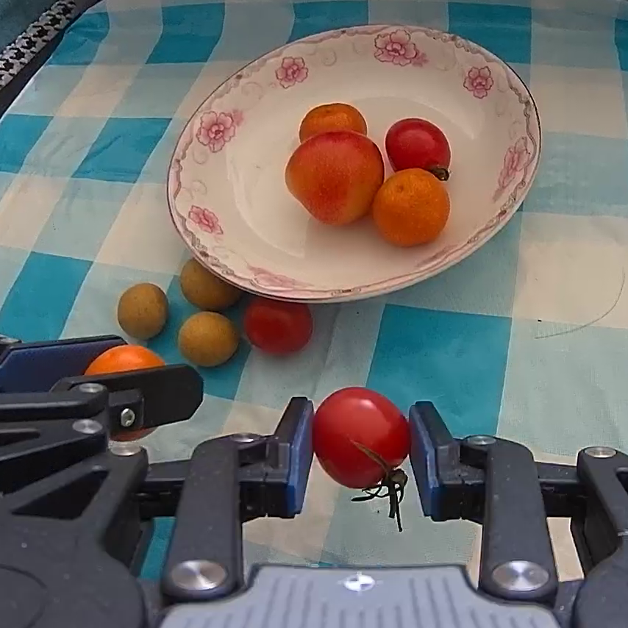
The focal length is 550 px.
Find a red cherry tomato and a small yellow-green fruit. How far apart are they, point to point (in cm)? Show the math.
Red cherry tomato: at (354, 417), depth ≈ 13.3 cm
Small yellow-green fruit: at (142, 310), depth ≈ 24.1 cm
Offset in the image plane ≈ 10.3 cm
Depth offset = 24.1 − 13.3 = 10.8 cm
Straight-line distance = √(offset in the image plane² + depth offset²) = √(10.3² + 10.8²) = 14.9 cm
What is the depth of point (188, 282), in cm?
24.5
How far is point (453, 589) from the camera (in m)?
0.055
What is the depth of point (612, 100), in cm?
27.6
